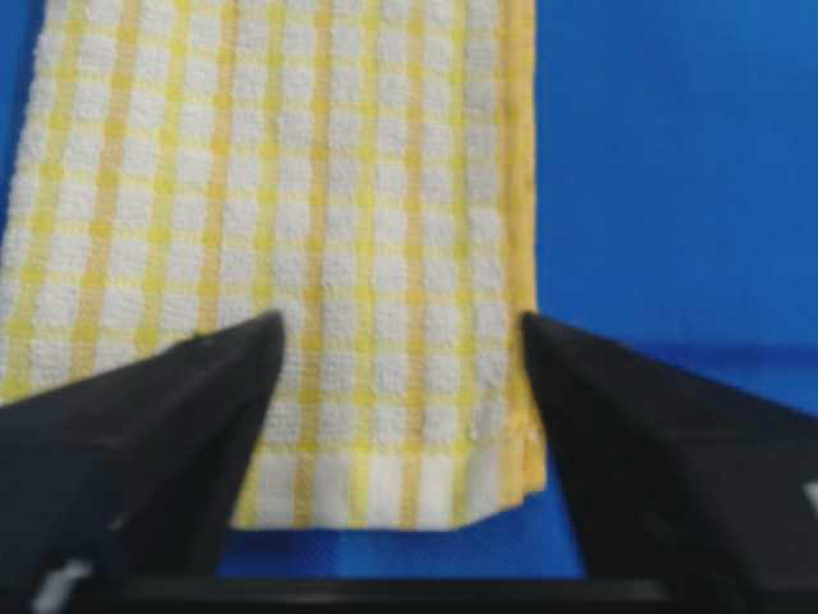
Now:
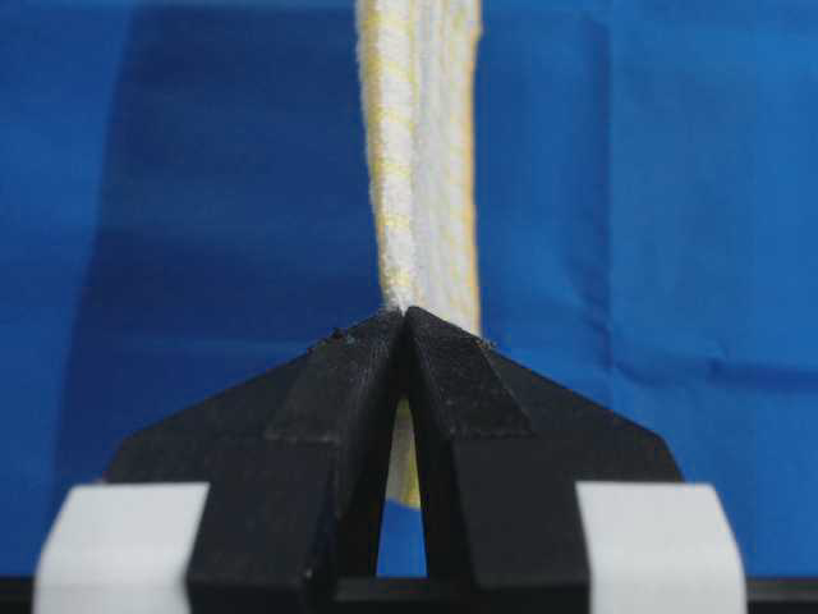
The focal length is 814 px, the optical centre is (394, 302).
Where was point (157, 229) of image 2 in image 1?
out of view
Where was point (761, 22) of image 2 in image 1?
out of view
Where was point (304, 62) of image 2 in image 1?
out of view
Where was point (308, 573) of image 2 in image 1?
on the gripper
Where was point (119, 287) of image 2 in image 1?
out of view
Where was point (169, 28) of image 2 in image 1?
out of view
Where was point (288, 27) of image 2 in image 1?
out of view
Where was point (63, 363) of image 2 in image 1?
out of view
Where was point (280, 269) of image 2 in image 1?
out of view
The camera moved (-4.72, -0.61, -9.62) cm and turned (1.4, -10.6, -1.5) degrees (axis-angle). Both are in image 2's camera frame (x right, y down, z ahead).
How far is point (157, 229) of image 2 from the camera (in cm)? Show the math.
In image 1: out of view, so can't triangulate
Depth ≈ 32.0 cm
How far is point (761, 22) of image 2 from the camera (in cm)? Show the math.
In image 1: out of view, so can't triangulate
Depth ≈ 34.6 cm
